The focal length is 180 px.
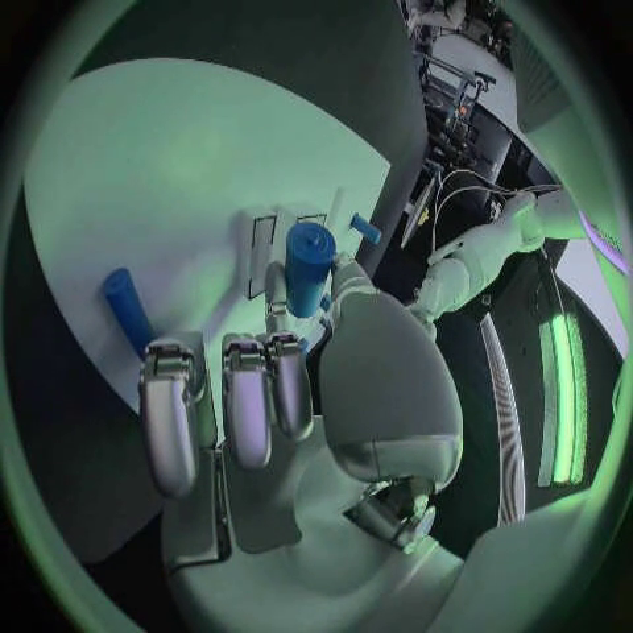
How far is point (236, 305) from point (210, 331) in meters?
0.029

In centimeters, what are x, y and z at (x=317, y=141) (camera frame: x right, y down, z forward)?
(0.3, -10.9, 11.4)

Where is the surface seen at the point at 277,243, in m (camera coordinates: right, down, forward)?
(-0.027, -0.043, 0.128)

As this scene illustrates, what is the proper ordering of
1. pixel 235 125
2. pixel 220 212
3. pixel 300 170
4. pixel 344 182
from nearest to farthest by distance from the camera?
1. pixel 235 125
2. pixel 220 212
3. pixel 300 170
4. pixel 344 182

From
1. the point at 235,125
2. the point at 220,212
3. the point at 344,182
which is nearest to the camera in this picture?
the point at 235,125

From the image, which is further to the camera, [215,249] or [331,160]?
[331,160]

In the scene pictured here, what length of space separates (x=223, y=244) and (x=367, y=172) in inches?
7.92

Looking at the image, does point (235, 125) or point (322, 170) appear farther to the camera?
point (322, 170)

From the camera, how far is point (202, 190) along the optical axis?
74 mm

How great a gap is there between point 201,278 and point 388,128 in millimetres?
274

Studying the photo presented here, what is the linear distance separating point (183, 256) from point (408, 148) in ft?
1.405

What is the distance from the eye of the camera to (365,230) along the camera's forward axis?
22.2 centimetres

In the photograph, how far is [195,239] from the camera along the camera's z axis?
85mm

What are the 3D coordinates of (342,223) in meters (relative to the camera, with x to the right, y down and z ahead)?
(0.039, -0.096, 0.220)

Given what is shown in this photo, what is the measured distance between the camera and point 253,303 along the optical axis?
0.163 m

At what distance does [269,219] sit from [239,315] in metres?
0.077

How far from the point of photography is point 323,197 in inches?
6.32

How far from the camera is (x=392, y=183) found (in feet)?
1.027

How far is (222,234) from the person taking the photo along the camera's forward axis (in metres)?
0.098

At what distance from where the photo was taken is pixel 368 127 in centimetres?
15.1

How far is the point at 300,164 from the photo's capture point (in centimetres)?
11.6

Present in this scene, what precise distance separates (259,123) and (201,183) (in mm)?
43

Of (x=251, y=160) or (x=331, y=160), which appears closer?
(x=251, y=160)
